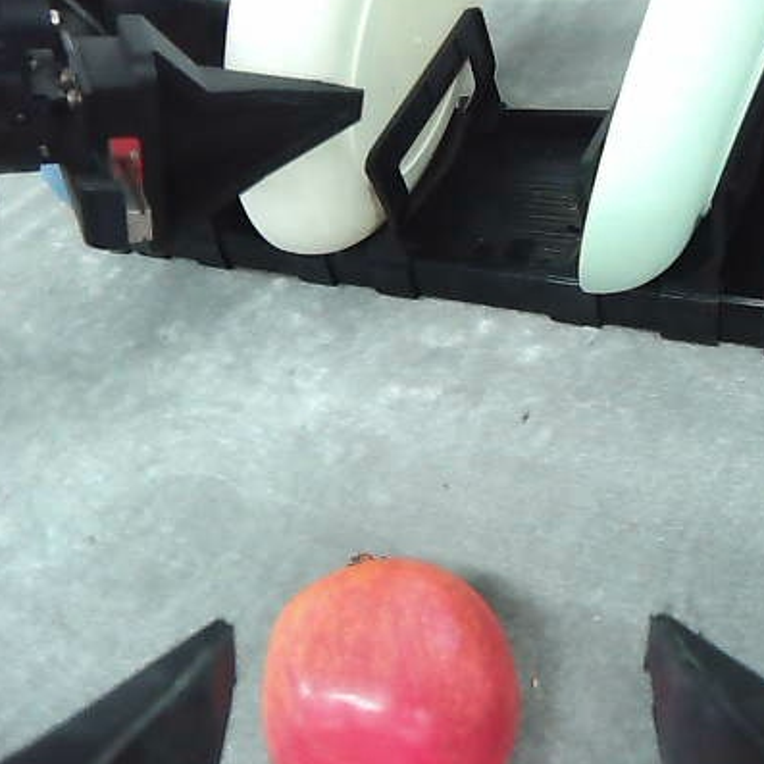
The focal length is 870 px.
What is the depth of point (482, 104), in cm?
42.4
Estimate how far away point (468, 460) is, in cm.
34.6
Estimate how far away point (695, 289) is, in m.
0.32
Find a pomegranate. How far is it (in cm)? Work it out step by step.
Position in the image: (393, 695)
Edges: (262, 697), (520, 697)
Apparent span = 520 − 262 = 258 px
Actual span ≈ 7.4 cm
Depth = focal length × actual span / apparent span = 870 × 7.4 / 258 = 25.0 cm
